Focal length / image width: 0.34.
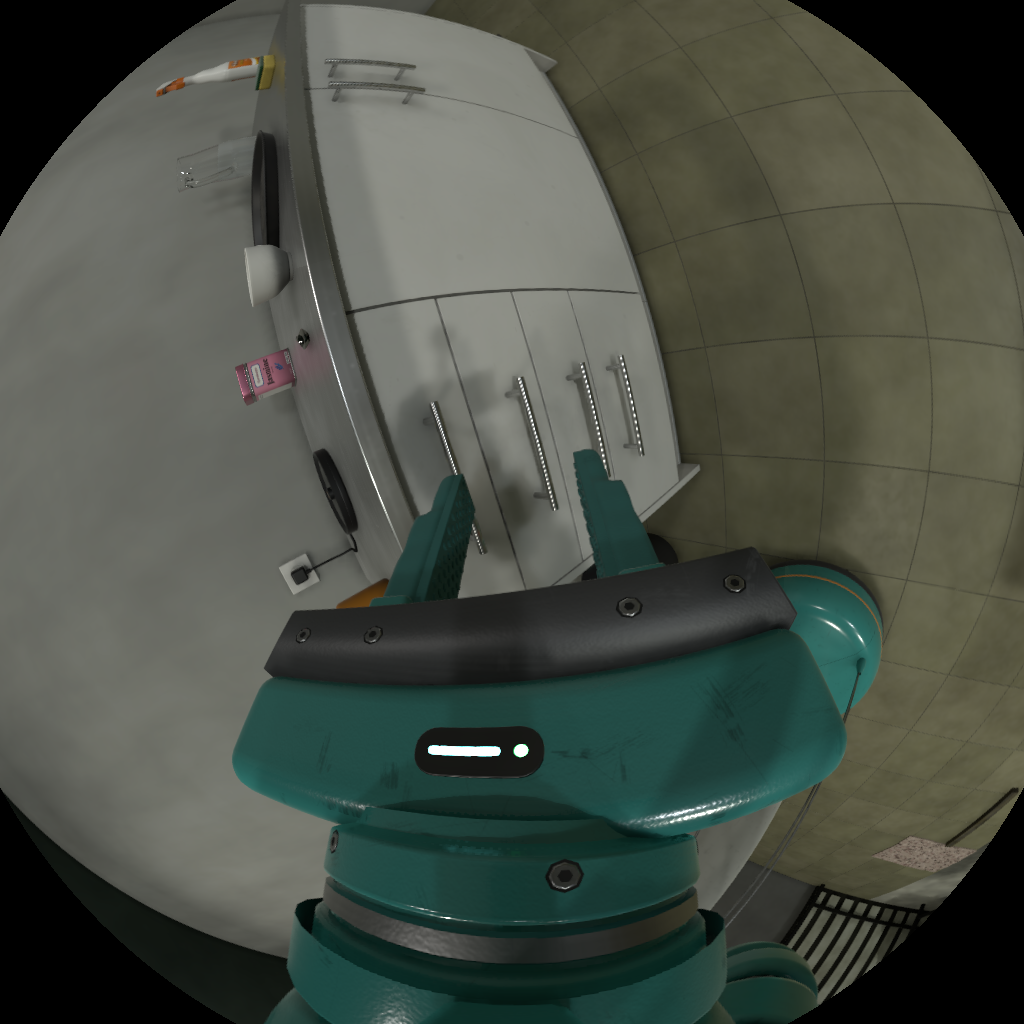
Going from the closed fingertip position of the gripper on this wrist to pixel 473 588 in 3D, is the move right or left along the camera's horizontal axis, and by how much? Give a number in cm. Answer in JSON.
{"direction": "left", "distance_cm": 6.0}

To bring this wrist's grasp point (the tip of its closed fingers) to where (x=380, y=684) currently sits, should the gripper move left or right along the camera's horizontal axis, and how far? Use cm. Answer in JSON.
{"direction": "left", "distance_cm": 2.9}

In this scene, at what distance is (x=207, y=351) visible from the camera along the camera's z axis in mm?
555

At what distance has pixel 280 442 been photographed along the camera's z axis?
0.715 metres

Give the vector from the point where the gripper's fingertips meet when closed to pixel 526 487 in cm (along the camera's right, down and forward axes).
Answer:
(1.8, -2.4, 38.1)

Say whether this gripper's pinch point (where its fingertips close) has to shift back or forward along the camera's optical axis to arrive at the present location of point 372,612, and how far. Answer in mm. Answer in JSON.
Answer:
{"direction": "back", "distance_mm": 81}

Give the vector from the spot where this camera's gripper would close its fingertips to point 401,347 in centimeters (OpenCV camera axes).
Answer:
(-14.2, -19.1, 23.6)

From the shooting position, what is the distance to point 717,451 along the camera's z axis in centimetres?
85.6

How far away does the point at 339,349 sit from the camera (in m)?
0.309

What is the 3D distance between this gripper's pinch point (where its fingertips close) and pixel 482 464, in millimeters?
336

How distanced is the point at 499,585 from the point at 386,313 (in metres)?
0.413

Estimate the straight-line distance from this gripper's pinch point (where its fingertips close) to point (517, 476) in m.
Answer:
0.371

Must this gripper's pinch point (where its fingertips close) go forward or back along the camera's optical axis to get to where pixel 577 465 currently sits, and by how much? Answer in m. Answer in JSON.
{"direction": "back", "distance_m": 0.020}

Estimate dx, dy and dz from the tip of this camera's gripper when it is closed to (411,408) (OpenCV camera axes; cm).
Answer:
(-12.9, -11.5, 25.7)

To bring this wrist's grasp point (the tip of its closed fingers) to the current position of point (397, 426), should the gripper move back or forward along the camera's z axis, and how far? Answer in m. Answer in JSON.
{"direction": "forward", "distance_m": 0.249}

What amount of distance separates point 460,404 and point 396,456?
113 millimetres

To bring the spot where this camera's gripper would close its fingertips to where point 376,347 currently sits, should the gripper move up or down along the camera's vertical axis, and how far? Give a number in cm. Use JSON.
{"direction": "up", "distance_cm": 18.5}

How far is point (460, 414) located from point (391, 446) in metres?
0.105

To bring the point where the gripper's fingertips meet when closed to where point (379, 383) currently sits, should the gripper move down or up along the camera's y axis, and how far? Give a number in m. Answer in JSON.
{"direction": "up", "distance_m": 0.140}

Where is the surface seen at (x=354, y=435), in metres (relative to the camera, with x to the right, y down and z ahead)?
(-0.165, -0.080, 0.337)
